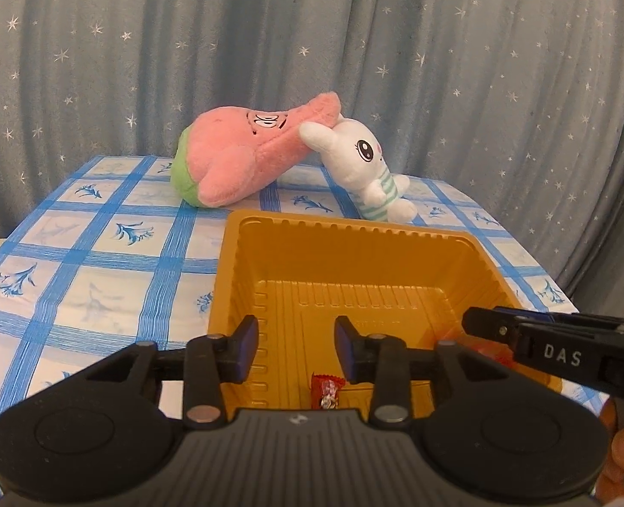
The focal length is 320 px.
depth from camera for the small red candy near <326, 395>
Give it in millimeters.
Roughly 213 millimeters.
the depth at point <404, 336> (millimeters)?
It's about 290 millimeters away.
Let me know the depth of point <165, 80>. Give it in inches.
19.8 inches from the camera.
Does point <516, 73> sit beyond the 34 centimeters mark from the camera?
yes
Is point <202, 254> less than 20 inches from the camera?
yes
